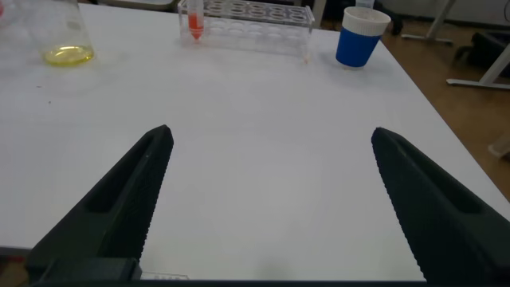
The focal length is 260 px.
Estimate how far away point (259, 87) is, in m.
0.41
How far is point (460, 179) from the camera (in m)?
0.31
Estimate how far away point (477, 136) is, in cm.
158.4
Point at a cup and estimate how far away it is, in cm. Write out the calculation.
Pixel: (365, 22)
Endpoints: (340, 34), (378, 41)
Size in pixels = √((378 - 340)² + (41 - 34)²) = 39 px
Real size ≈ 6.4 cm
Distance = focal length · real size / size in pixels = 260 · 6.4 / 39 = 42.7 cm
